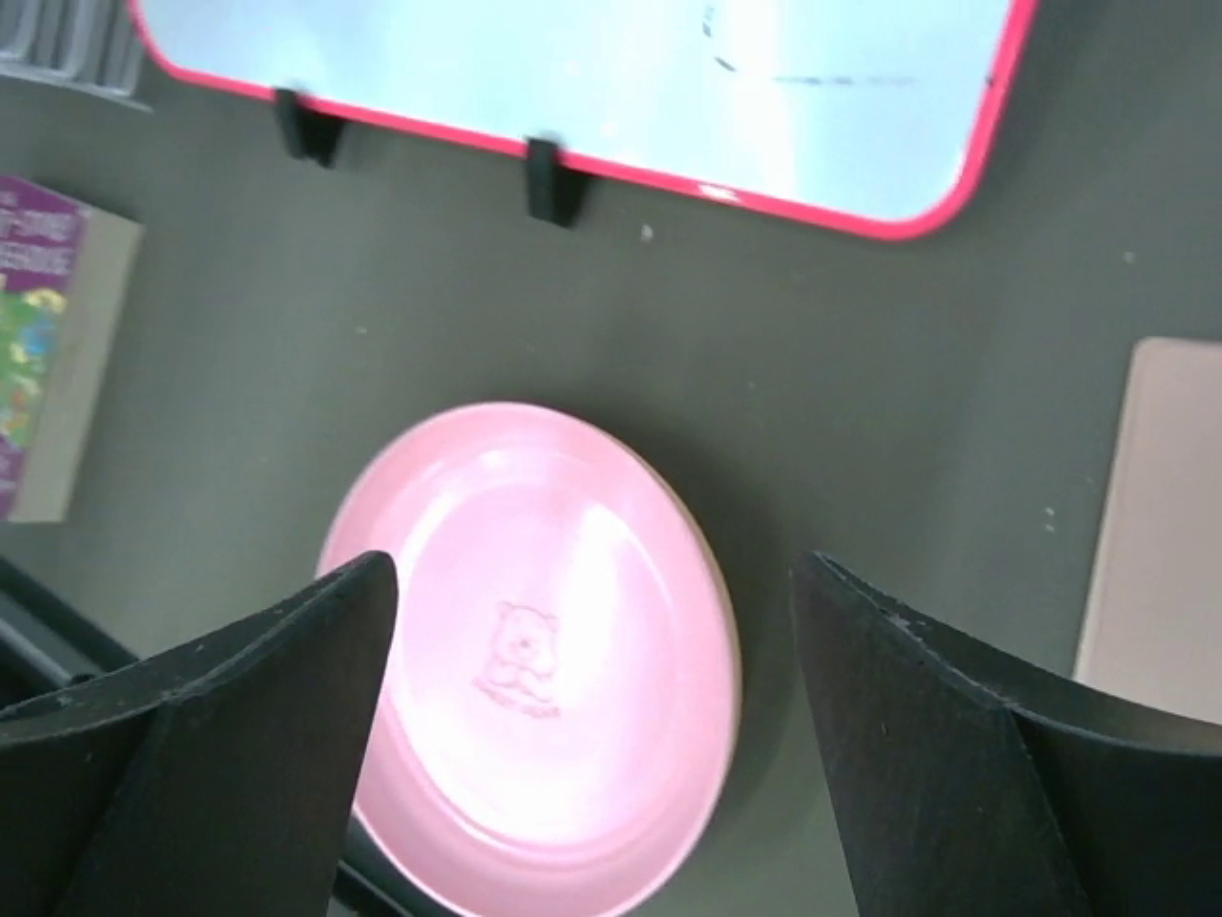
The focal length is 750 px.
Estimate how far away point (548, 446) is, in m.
0.291
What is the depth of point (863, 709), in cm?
10.8
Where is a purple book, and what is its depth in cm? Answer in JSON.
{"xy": [65, 253], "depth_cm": 44.0}
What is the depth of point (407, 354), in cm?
35.7
